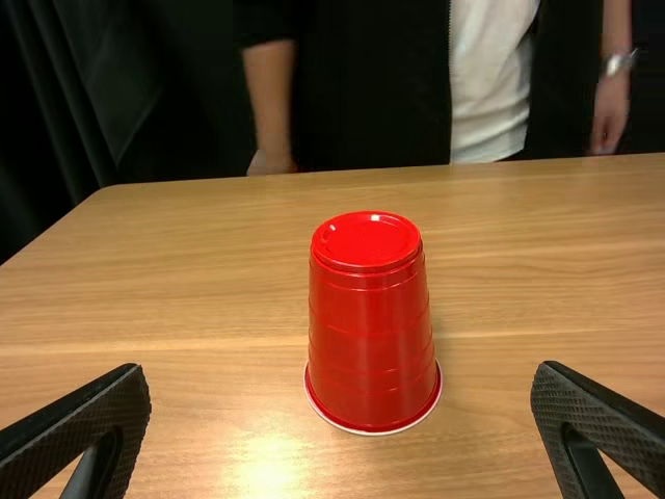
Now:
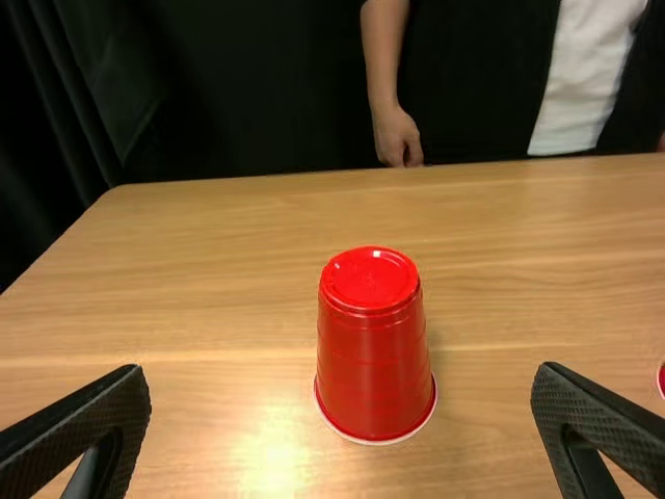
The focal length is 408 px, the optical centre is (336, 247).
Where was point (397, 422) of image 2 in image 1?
[398, 409]
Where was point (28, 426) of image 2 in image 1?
on the gripper
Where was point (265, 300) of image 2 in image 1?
[256, 290]
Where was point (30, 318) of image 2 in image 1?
[3, 308]
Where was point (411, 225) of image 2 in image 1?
[412, 218]
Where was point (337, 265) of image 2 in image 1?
[331, 227]
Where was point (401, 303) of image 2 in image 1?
[402, 261]
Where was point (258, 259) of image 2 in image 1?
[250, 250]
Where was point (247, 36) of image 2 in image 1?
[245, 34]
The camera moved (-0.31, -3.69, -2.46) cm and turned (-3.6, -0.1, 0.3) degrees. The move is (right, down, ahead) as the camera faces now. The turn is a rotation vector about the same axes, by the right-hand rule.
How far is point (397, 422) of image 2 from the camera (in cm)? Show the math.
Same point in image 1: (398, 409)
Lens distortion: small
Without the rotation = (398, 409) rotated by (3.6, 0.1, -0.3) degrees = (398, 380)
Parallax in y = 380 - 422 = -42 px
Pixels from centre = 380 - 247 = 133 px
Depth = (focal length · move down - pixels from centre · move ahead) / parallax = (408 · (-3.69) - 133 · (-2.46)) / (-42) = (-1505.52 - (-327.18)) / (-42) = -1178.34 / (-42) = 28.1 cm
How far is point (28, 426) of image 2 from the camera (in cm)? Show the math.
Same point in image 1: it moves with the camera, so can't triangulate
Depth by eye ≈ 6.0 cm
